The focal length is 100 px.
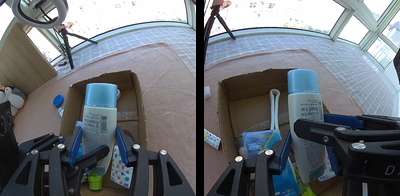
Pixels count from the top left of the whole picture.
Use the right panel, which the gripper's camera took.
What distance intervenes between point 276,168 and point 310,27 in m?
0.750

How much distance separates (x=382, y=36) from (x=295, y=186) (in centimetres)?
162.5

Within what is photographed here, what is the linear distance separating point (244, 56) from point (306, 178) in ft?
1.168

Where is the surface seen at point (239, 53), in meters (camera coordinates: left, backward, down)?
(0.215, -0.289, -0.155)

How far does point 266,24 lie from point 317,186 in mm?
649

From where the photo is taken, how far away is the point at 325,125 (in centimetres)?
7.9

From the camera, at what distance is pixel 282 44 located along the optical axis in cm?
40.8

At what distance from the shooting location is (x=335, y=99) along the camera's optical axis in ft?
1.006

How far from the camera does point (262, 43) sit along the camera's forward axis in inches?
14.35

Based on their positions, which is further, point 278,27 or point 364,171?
point 278,27

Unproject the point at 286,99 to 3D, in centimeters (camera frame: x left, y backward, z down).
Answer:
(3.5, -23.9, 0.2)

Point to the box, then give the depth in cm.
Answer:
(223, 108), 13.6 cm

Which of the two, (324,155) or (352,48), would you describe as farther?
(352,48)

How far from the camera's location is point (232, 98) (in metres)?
0.183

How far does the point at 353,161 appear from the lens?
38mm

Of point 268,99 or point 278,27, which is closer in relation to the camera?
point 268,99

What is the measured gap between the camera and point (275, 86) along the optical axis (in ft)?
0.751

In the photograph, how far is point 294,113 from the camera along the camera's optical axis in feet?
0.357
